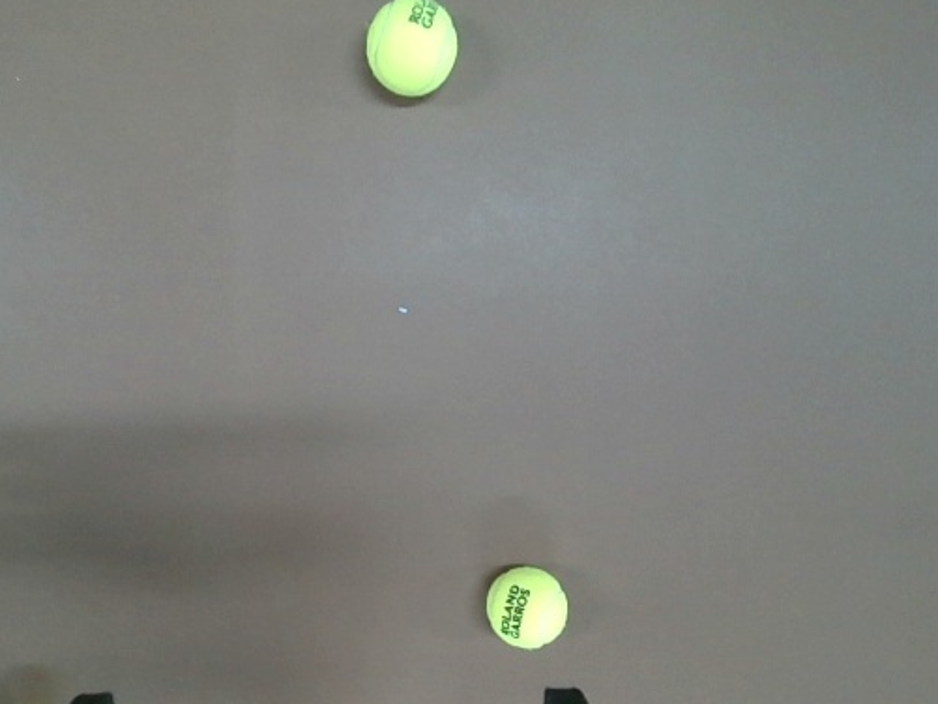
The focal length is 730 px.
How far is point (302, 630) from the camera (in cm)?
67.0
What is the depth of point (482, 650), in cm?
67.1
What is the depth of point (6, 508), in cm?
65.4
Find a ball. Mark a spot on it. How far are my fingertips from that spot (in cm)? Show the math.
Where the fingertips would meet: pixel (331, 701), depth ≈ 16.4 cm
Ball: pixel (409, 36), depth ≈ 52.1 cm
Forward = object depth − fingertip depth = 52.1 − 16.4 = 35.7 cm
Right of the fingertips ≈ 3.3 cm
Down from the fingertips ≈ -35.0 cm
Straight-line distance = √(forward² + right² + down²) = √(35.7² + 3.3² + (-35.0)²) = 50.1 cm
